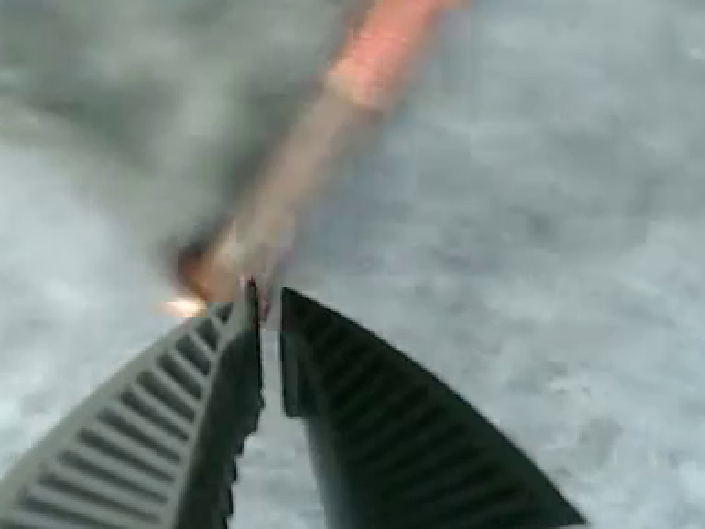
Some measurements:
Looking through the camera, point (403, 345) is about 14.8 cm away.
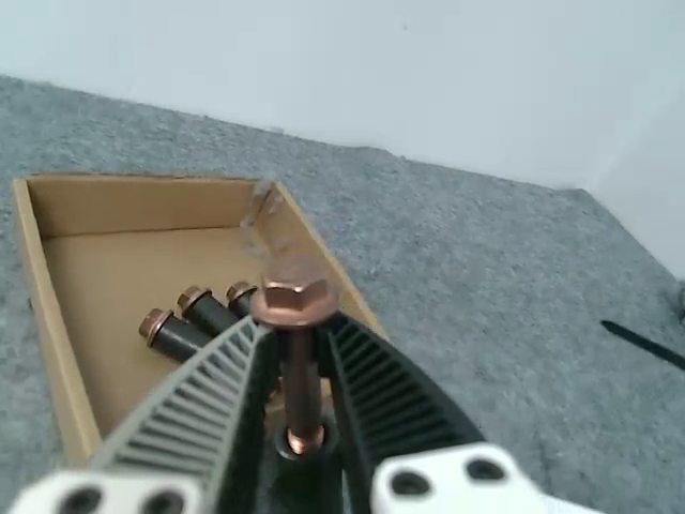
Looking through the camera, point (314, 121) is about 54.5 cm away.
